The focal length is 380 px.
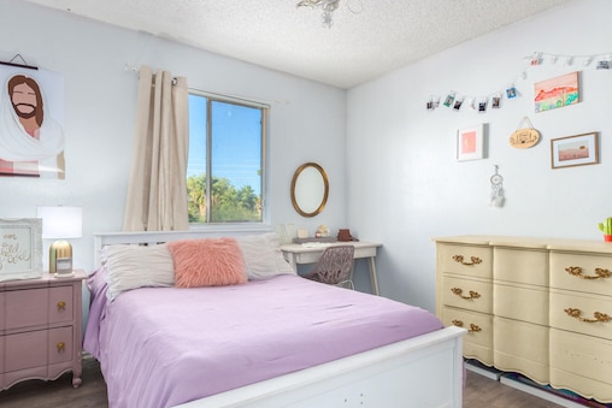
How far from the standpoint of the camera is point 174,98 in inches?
128

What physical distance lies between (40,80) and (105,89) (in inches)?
16.5

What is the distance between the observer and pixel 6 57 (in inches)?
103

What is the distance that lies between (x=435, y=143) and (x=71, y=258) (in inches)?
122

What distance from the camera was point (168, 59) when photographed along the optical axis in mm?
3263

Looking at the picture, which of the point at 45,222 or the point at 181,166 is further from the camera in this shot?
the point at 181,166

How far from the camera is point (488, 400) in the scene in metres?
2.29

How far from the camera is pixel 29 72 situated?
2.69 meters

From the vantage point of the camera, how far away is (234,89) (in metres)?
3.68

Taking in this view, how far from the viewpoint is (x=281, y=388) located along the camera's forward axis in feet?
4.39

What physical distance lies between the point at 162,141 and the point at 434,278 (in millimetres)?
2709

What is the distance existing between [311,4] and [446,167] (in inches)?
74.4

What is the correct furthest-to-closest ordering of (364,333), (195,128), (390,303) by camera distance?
(195,128) → (390,303) → (364,333)

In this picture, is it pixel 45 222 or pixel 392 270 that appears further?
pixel 392 270

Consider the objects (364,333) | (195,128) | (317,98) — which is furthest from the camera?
(317,98)

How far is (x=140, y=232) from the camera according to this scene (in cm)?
297

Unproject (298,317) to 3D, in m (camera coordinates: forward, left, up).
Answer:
(1.82, 0.04, -0.55)

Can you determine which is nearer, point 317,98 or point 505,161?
point 505,161

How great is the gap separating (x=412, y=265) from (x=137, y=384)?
2869mm

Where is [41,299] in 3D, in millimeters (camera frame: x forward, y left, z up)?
(2285, 1605, -578)

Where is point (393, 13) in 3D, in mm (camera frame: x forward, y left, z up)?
(2830, -639, 1394)

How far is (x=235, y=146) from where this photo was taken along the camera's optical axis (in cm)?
378

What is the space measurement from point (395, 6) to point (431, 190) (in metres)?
1.64
